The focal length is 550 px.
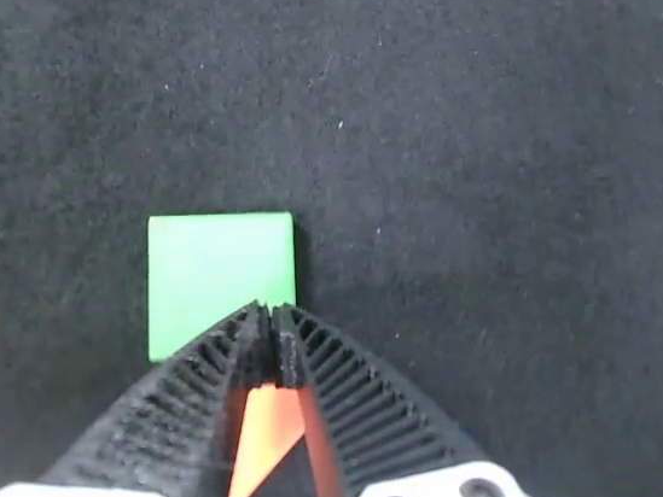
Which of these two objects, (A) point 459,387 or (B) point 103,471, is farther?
(A) point 459,387

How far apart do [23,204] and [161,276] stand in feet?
0.143

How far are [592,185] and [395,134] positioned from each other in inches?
2.24

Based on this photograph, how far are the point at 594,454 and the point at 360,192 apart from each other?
0.302ft

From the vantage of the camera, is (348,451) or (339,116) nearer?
(348,451)

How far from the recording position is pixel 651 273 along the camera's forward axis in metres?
0.154

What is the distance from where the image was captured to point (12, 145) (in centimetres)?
14.4

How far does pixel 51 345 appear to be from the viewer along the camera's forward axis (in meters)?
0.138

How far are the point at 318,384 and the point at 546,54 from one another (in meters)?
0.119

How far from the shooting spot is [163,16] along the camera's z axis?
15.2cm

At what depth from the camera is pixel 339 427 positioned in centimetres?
8.9

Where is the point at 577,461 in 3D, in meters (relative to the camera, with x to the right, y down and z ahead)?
(0.064, 0.055, 0.145)

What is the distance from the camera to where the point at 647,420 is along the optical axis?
5.84 inches

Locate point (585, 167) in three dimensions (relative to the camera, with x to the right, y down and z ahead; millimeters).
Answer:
(71, -23, 156)

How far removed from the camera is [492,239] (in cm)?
15.1

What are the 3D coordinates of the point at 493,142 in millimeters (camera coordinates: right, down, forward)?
(45, -30, 155)

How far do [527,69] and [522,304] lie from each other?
0.221 feet

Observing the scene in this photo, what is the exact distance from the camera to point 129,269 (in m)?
0.142

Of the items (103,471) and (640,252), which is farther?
(640,252)

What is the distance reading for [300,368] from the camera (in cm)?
10.8

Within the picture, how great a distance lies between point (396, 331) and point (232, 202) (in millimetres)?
56
